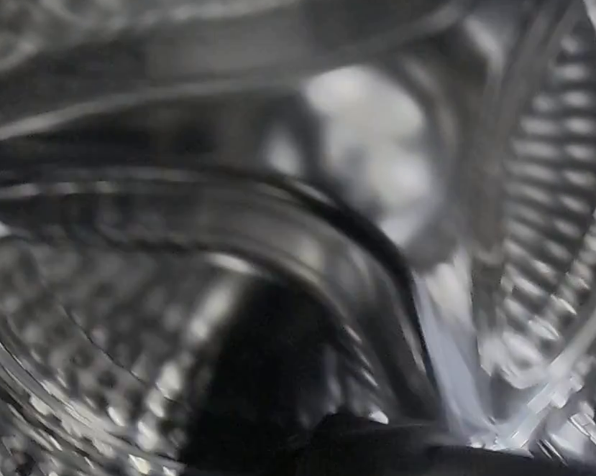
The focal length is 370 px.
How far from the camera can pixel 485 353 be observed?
0.209 m

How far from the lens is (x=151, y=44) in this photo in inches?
6.08

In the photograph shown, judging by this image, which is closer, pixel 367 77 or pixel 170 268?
pixel 367 77

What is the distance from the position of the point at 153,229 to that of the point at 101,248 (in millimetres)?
31

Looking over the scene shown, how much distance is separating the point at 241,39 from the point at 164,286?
0.395 ft

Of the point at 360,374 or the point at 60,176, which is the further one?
the point at 360,374

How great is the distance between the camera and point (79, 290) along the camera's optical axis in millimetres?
187

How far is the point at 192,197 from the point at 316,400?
13.1cm

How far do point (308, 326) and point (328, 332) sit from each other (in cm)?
1.2

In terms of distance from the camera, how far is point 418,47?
15.3 cm

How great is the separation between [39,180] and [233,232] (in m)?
0.099

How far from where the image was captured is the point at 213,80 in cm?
15.8

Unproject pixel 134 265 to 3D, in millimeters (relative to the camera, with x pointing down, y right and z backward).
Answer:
(11, -84, -189)

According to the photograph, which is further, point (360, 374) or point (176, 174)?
point (360, 374)

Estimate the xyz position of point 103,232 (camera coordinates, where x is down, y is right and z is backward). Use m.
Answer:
(-0.007, -0.096, -0.182)

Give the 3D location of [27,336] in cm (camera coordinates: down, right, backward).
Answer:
(4.3, -14.9, -17.8)

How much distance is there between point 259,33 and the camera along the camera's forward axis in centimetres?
15.3

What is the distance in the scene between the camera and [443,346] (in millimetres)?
200

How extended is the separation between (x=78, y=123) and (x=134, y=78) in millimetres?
32

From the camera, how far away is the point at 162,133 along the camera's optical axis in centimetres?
16.6

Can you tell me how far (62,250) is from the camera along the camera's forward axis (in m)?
0.183
